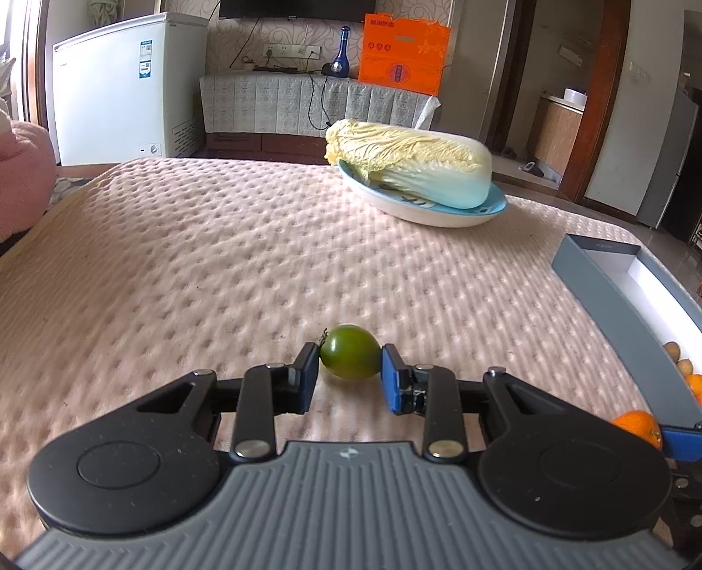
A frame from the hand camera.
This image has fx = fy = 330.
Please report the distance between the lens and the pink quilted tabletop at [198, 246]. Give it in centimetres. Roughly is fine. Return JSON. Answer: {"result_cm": 25}
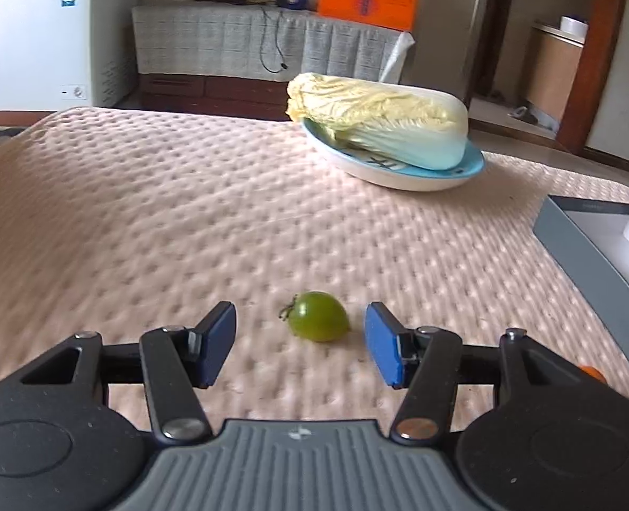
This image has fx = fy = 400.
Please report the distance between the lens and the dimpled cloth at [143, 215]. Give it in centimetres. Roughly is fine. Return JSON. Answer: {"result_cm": 28}
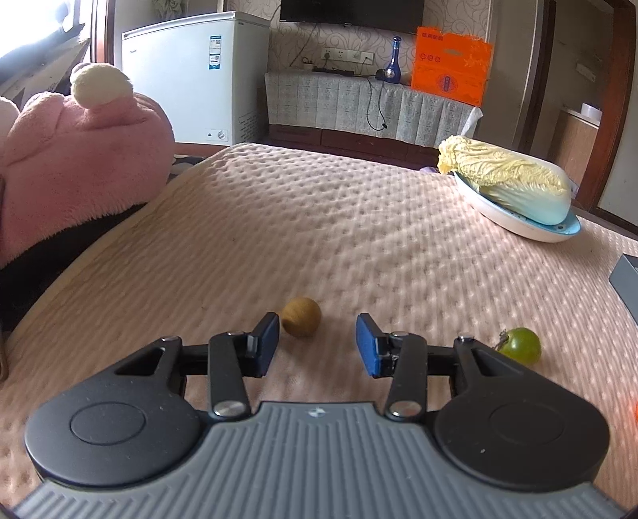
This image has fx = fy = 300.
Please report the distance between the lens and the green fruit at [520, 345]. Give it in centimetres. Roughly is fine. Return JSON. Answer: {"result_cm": 15}
